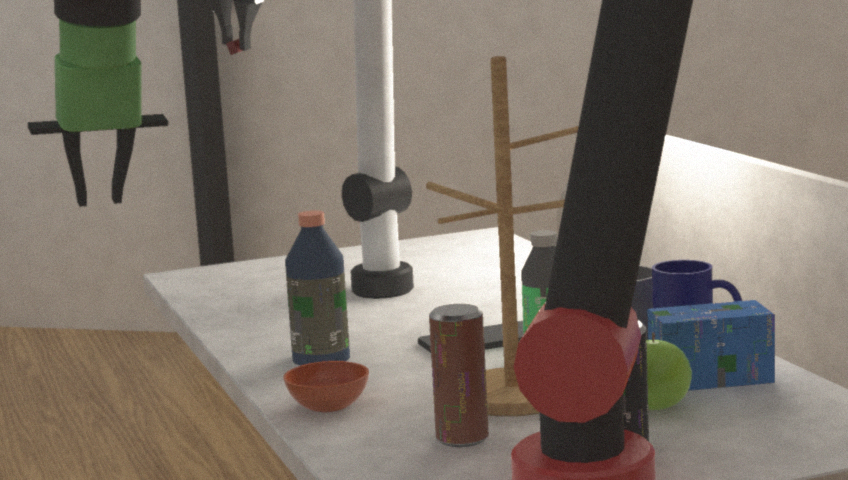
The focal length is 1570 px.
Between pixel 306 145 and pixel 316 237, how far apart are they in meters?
2.969

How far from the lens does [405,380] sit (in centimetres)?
175.8

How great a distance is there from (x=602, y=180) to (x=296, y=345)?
61.7 cm

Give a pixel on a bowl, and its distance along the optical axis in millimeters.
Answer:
(331,376), 1718 millimeters

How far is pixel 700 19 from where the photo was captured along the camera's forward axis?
4.333 metres

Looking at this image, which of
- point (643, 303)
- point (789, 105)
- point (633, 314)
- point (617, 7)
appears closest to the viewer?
point (617, 7)

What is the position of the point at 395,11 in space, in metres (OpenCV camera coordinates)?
(-0.083, -0.668, 4.580)

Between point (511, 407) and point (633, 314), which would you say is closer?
point (633, 314)

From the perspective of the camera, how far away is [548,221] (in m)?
4.590

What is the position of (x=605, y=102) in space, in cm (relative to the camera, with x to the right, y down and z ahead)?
(15.2, -11.5, 130.9)

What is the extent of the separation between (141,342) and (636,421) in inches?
142.64

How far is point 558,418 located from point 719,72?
313.2 centimetres

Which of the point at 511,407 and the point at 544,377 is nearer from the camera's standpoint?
the point at 544,377

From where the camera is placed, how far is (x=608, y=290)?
1.346m

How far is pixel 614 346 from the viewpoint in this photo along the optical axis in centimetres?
133.5

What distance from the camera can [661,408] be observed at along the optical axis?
160.2 centimetres

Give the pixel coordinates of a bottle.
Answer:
(316, 294)

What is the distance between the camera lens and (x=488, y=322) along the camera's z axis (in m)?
1.973

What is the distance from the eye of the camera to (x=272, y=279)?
7.405 feet
